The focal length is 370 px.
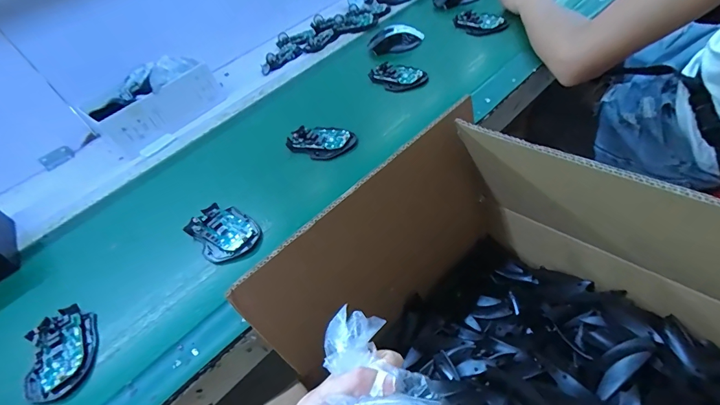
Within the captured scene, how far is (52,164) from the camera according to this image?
2.923 ft

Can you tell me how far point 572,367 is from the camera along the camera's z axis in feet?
1.437

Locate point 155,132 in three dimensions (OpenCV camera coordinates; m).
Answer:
(-0.441, -0.152, 0.792)

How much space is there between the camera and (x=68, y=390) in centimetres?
38.5

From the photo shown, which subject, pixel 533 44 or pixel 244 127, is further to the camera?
pixel 244 127

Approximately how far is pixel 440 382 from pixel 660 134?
576mm

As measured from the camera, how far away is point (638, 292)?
44.7 cm

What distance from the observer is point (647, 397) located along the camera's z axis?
1.268ft

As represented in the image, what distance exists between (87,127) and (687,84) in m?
1.207

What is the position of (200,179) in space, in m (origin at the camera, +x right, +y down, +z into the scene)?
(-0.284, -0.041, 0.653)

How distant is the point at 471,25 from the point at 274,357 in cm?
68.3

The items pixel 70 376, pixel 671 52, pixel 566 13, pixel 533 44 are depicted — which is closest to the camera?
pixel 70 376

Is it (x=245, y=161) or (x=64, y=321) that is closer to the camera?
(x=64, y=321)

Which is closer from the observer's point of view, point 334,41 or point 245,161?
point 245,161

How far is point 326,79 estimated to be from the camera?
784 mm

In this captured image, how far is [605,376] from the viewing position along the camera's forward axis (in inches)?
15.85

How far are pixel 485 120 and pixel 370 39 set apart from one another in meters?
0.385

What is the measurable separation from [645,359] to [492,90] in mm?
393

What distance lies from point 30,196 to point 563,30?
110.3cm

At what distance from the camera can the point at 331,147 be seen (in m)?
0.561

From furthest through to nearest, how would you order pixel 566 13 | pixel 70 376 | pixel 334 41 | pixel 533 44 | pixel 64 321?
pixel 334 41 > pixel 533 44 > pixel 566 13 > pixel 64 321 > pixel 70 376

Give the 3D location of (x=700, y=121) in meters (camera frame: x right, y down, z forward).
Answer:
(0.549, -0.130, 0.591)

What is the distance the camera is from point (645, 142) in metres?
0.664
